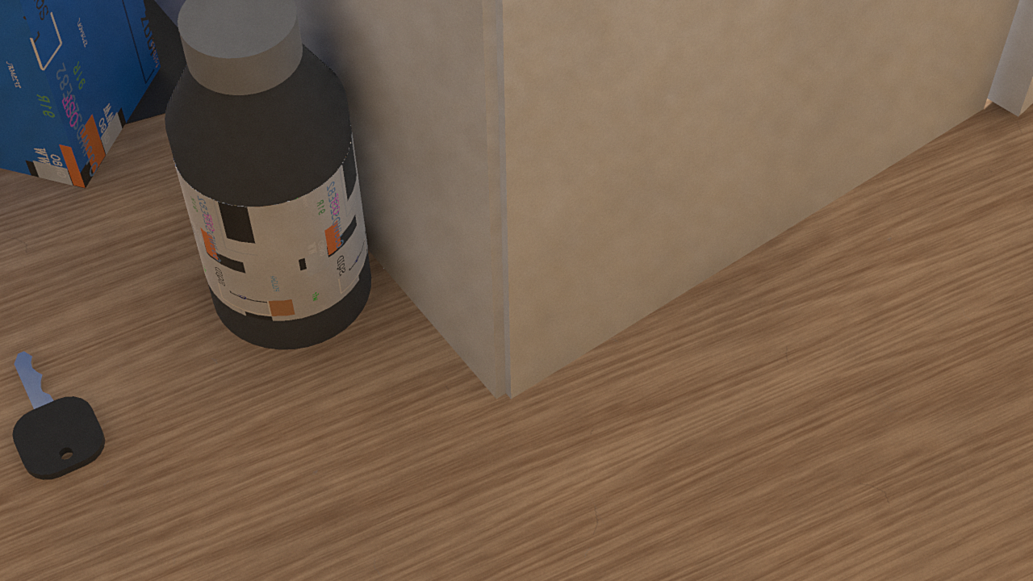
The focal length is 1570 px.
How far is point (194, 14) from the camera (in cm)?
39.8
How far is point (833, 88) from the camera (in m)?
0.45
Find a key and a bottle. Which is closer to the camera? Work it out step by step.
Key: at (54, 428), depth ≈ 45.3 cm
Bottle: at (268, 174), depth ≈ 41.0 cm
Compare the depths: 41.0 < 45.3
Answer: bottle
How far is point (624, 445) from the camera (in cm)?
45.1
